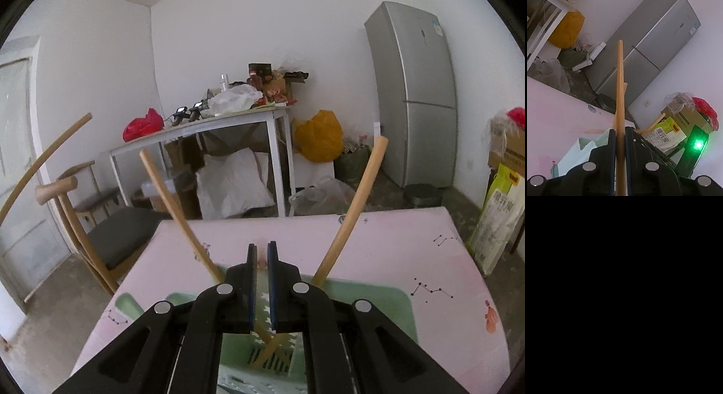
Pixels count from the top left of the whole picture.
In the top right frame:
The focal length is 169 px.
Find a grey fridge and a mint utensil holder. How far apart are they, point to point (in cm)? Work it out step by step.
Grey fridge: at (645, 42), depth ~ 182.4 cm
Mint utensil holder: at (576, 154), depth ~ 25.3 cm
Offset in the image plane ~ 75.1 cm
Depth offset = 182.4 - 25.3 = 157.1 cm
Straight-line distance = sqrt(offset in the image plane**2 + depth offset**2) = sqrt(75.1**2 + 157.1**2) = 174.1 cm
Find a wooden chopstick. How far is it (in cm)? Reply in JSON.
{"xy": [620, 94], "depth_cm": 14.6}
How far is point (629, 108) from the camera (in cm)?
241.0
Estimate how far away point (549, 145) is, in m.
0.342
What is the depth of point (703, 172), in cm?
142.7
